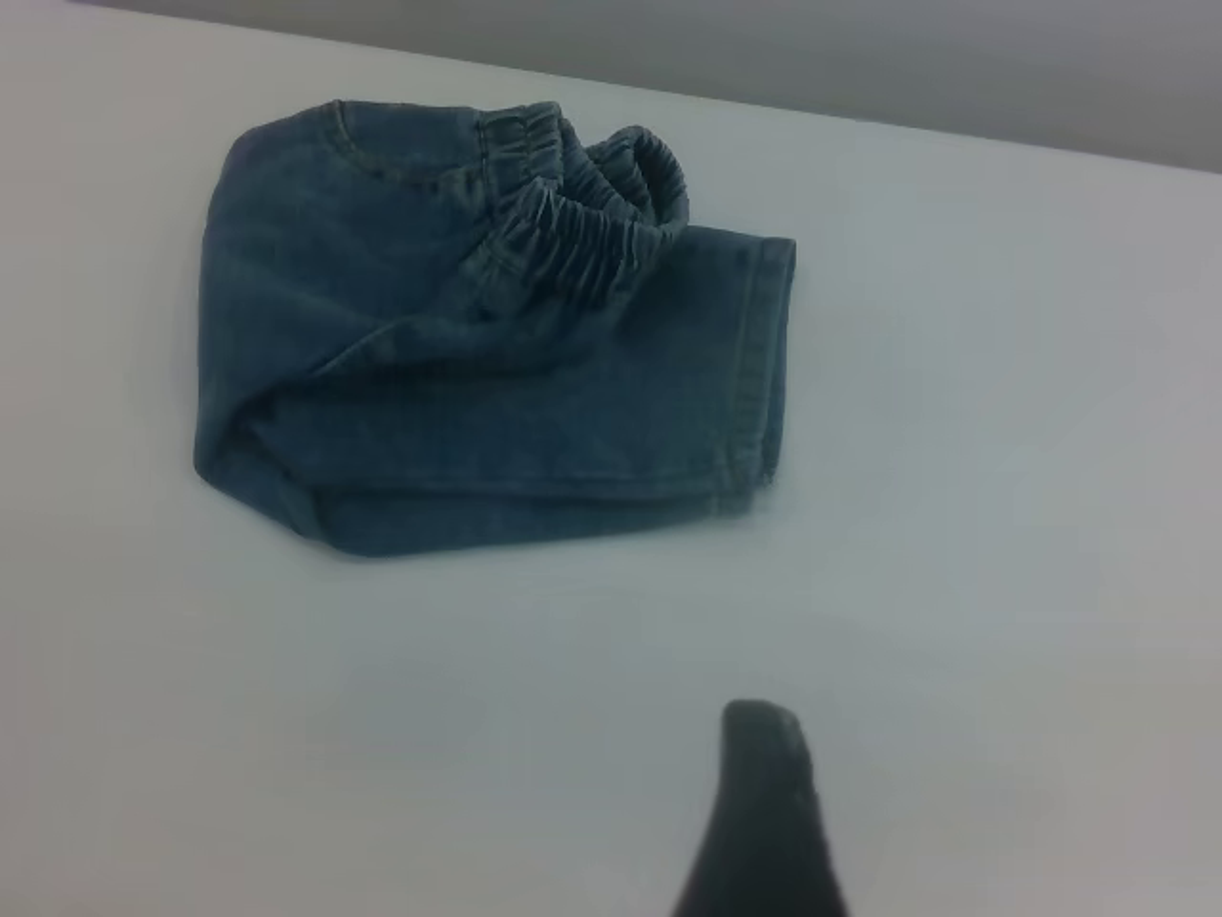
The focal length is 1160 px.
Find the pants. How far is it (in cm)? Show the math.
Pixel: (476, 383)
Edges: (198, 327), (784, 333)
Apparent size = √((784 - 198)² + (333 - 327)²) = 586 px
Real size ≈ 29.5 cm
Distance = focal length · real size / apparent size = 1160 · 29.5 / 586 = 58.4 cm
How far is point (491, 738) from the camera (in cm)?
48.4
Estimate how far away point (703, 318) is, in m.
0.61
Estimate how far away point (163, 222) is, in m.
0.67
